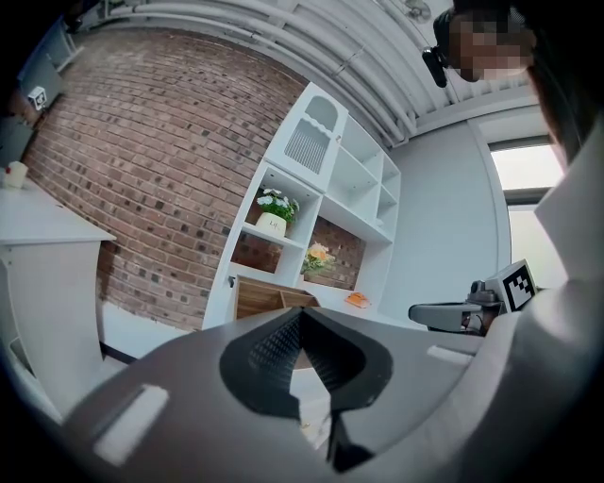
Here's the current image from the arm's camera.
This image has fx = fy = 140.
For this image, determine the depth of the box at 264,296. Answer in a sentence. The range from the camera to the box at 264,296 is 29.3 cm.
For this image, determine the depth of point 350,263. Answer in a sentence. The range from the camera to point 350,263 is 118.3 cm.
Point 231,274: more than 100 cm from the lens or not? No
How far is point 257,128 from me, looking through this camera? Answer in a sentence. The estimated depth of point 257,128 from the camera is 76.1 cm.
